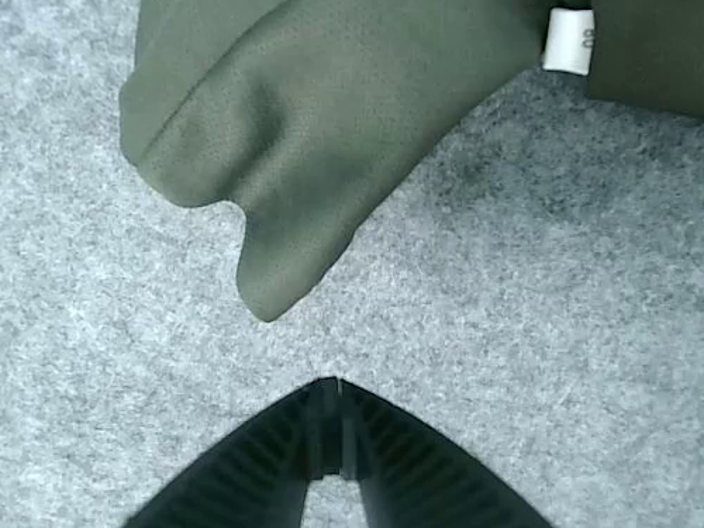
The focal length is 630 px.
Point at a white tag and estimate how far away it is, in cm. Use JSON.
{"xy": [570, 40], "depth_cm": 13.6}
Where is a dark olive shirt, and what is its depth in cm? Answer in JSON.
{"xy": [351, 118], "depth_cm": 13.1}
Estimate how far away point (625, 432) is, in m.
0.196
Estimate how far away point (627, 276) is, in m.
0.178
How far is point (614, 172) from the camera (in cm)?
16.8
